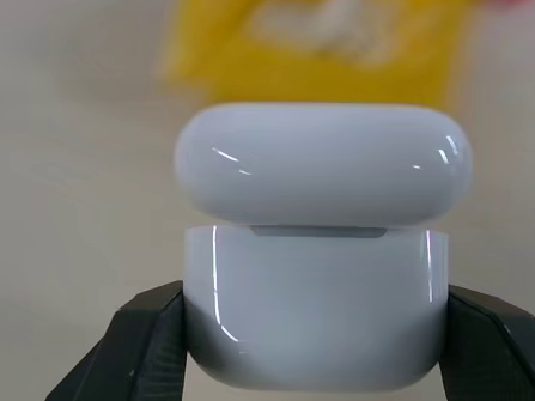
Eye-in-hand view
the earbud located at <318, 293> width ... 4.9 centimeters.
